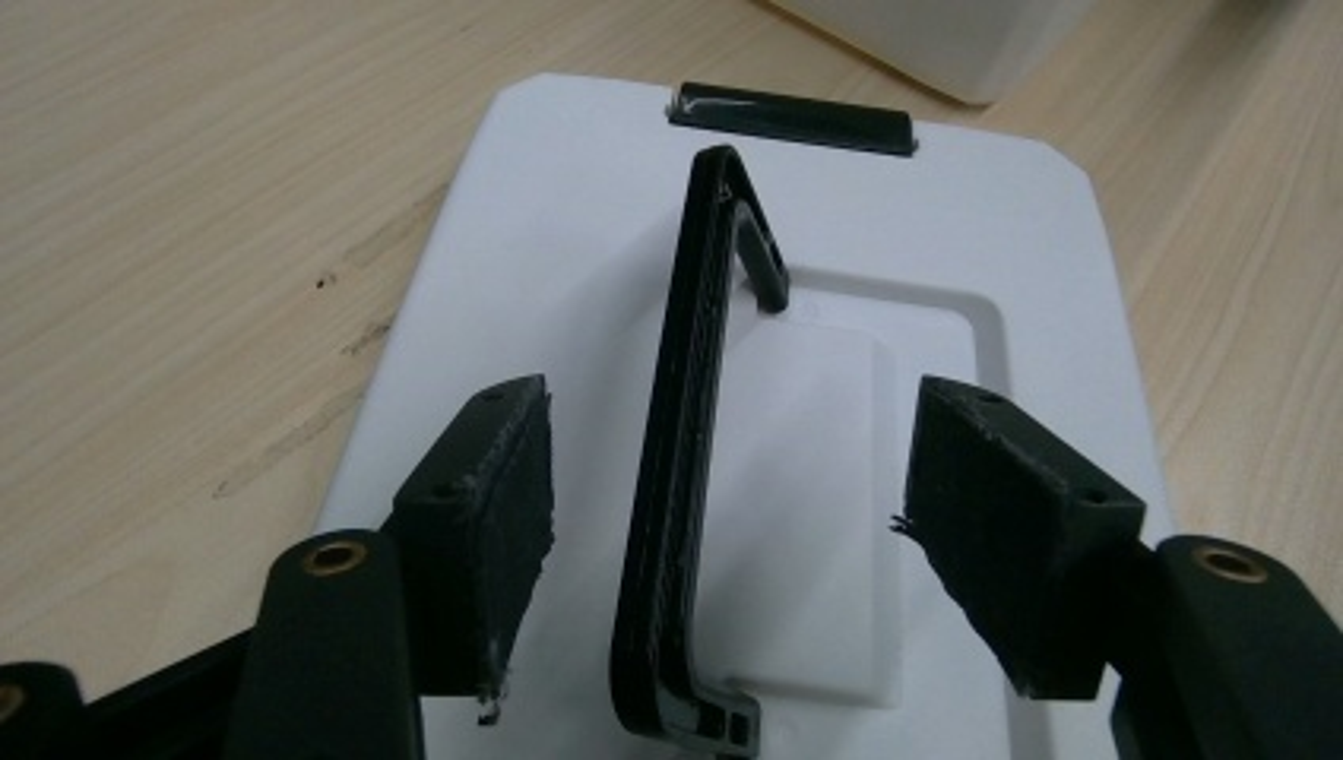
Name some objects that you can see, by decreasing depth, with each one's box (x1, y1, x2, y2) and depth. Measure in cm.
white plastic container: [317, 76, 1172, 760]; 17.6 cm
black handle: [611, 146, 789, 757]; 8.9 cm

